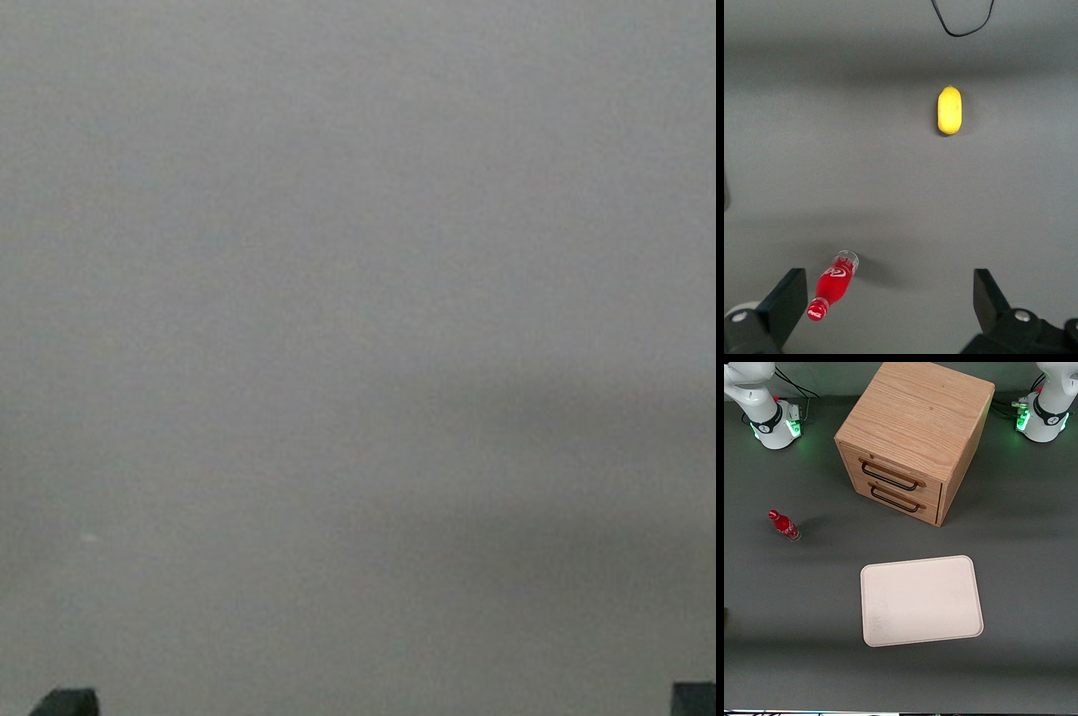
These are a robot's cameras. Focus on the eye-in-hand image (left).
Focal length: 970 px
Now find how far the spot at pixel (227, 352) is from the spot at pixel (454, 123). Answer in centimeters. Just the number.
18.7
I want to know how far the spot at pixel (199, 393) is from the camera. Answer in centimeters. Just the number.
59.4
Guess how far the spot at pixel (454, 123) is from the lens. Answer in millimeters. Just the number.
535
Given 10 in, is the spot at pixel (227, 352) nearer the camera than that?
no
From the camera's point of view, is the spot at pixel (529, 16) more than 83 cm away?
no
